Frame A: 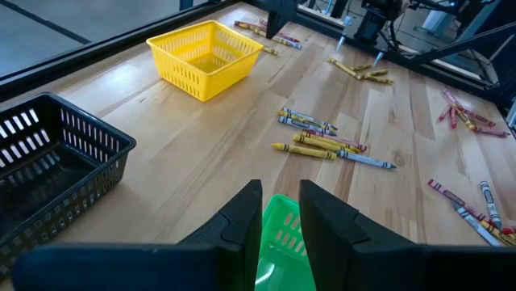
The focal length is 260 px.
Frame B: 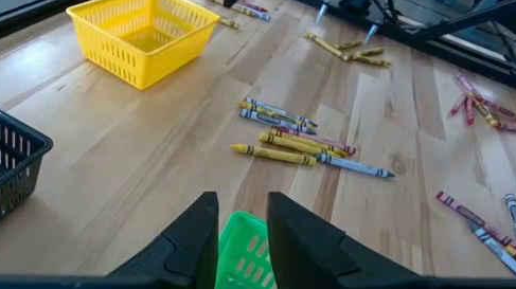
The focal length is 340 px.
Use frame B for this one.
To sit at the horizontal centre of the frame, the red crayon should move left.
